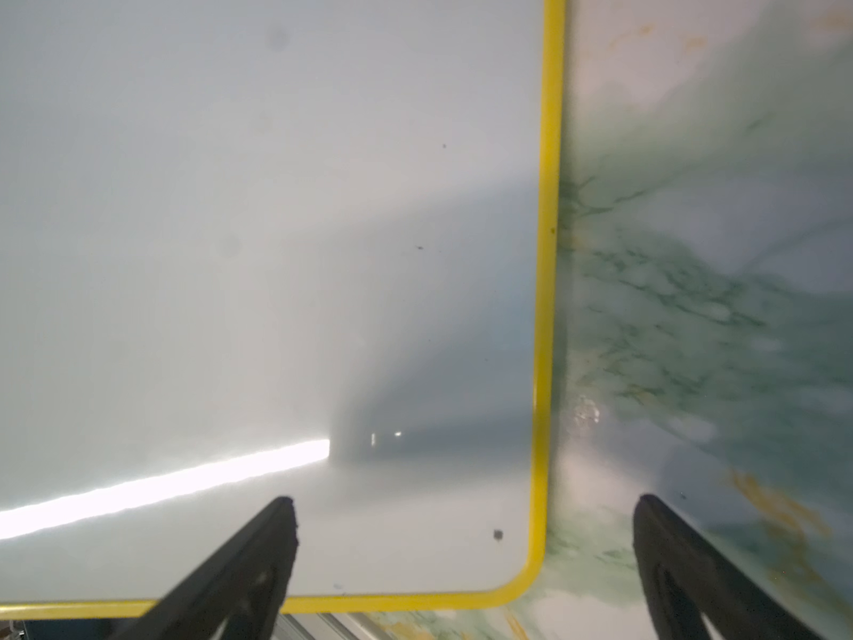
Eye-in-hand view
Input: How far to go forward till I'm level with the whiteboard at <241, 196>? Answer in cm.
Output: 5.3
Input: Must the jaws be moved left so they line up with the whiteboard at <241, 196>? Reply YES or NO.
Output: YES.
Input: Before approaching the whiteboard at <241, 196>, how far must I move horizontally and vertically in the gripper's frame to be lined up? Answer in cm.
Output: 6.7 to the left, 6.9 up
